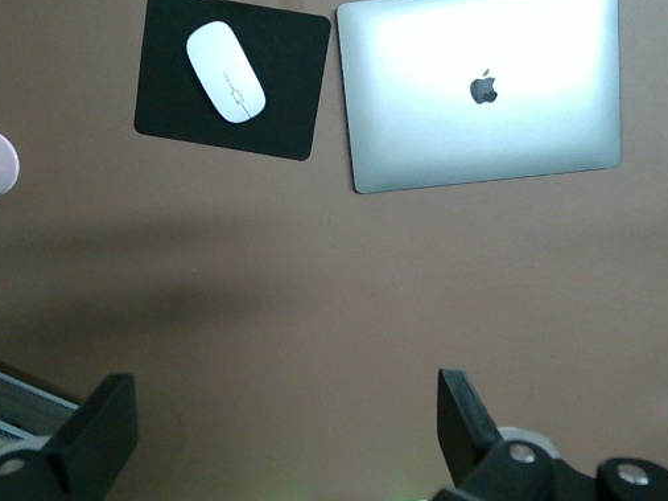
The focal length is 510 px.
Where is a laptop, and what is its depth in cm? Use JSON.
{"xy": [483, 83], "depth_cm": 56.7}
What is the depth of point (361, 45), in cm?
56.4
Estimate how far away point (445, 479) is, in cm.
65.4
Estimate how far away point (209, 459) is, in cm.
65.9
